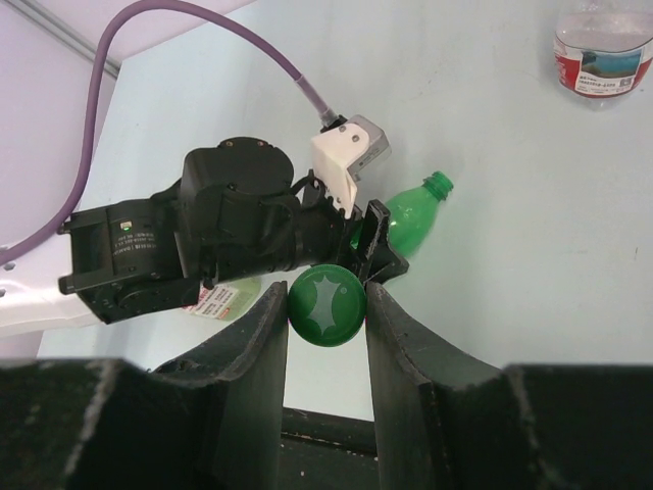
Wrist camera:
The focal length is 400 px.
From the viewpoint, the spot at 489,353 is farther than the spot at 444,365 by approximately 31.1 centimeters.
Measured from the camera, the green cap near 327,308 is 13.9 centimeters away.
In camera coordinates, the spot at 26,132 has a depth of 80.6 centimeters.
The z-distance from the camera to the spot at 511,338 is 38.0 centimeters.
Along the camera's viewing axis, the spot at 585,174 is 39.0 centimeters out.
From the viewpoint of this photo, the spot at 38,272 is 26.3 centimeters away.
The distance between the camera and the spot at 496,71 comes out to 46.7 centimeters.
